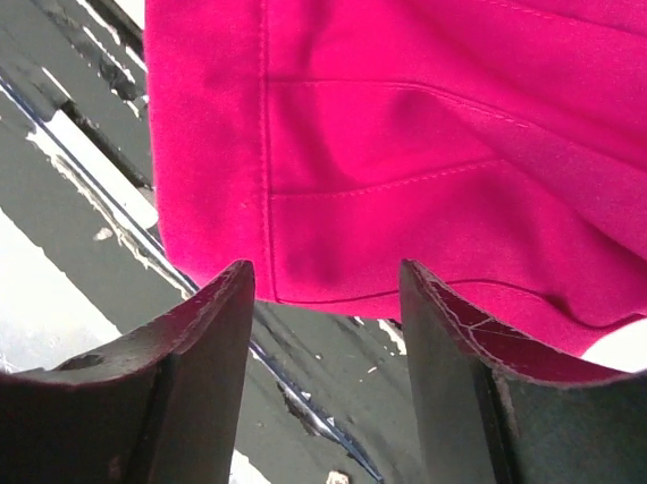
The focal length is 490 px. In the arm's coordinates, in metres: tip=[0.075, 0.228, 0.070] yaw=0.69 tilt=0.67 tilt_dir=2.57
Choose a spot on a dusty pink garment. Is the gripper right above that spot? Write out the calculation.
Dusty pink garment: at (504, 110)
Spot straight below the gripper: (356, 224)
Error right in the image ≈ 0.054 m
Error up in the image ≈ 0.045 m
Image right, in the arm's axes = (cos(yaw), sin(yaw)) = (cos(0.69), sin(0.69)) = (0.771, 0.637)
Image up, in the arm's axes = (-sin(yaw), cos(yaw)) = (-0.637, 0.771)
Move = error right × image right + error up × image up = 0.054 × (0.771, 0.637) + 0.045 × (-0.637, 0.771) = (0.013, 0.069) m
New position = tip + move = (0.075, 0.228) + (0.013, 0.069) = (0.088, 0.297) m
Distance to move = √(0.013² + 0.069²) = 0.070 m
Lined up (within 0.02 m)? 0.070 ≥ 0.02, so no
